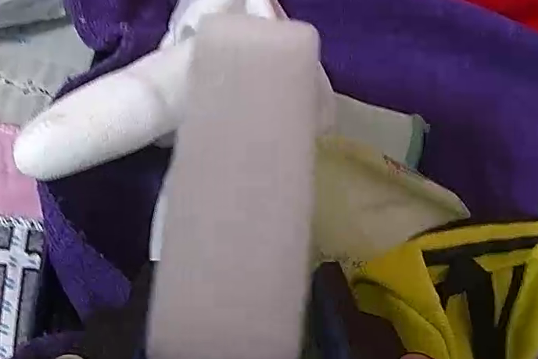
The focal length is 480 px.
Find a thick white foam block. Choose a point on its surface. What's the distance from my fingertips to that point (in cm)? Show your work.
Where the fingertips would meet: at (239, 279), depth ≈ 13.1 cm
Thick white foam block: at (232, 272), depth ≈ 9.3 cm
Forward = object depth - fingertip depth = 9.3 - 13.1 = -3.8 cm
Right of the fingertips ≈ -0.1 cm
Down from the fingertips ≈ -1.1 cm
Distance = √(forward² + right² + down²) = √((-3.8)² + (-0.1)² + (-1.1)²) = 4.0 cm
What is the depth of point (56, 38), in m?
0.19
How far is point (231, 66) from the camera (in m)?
0.10
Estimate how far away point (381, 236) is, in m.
0.13
